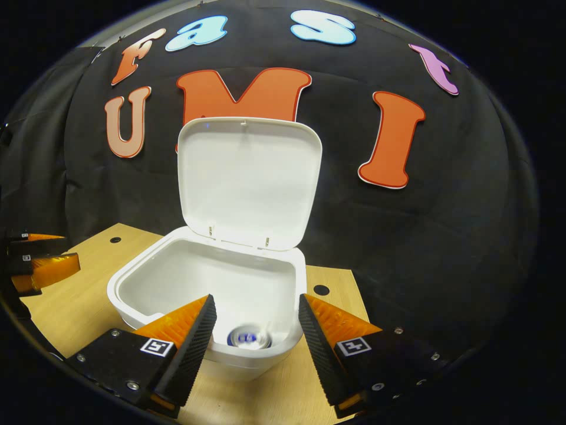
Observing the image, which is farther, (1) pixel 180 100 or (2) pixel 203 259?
(1) pixel 180 100

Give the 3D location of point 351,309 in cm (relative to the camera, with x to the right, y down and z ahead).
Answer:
(21.4, 31.7, 46.4)

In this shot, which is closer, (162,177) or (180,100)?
(180,100)

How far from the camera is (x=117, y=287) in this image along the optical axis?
12.1cm

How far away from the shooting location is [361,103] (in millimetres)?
345

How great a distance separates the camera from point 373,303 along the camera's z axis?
2.008 ft

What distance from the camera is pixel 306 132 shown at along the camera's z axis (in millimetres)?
202

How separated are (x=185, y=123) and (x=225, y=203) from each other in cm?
35.4

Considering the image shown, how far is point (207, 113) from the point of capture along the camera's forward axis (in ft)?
1.276

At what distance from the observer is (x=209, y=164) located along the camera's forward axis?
230mm

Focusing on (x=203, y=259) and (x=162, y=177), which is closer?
(x=203, y=259)

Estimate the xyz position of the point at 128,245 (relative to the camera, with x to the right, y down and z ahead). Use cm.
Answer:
(-59.9, 14.7, 54.1)

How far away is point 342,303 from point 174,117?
0.786 meters

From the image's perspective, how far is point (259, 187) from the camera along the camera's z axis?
0.774 ft

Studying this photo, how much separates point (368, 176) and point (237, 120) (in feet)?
1.199

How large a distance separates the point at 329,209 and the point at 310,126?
252mm

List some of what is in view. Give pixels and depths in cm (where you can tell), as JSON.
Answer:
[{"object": "blue pop can", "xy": [248, 337]}, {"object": "white desktop bin", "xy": [136, 282], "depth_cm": 15.4}]

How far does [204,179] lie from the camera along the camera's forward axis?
23.9 centimetres
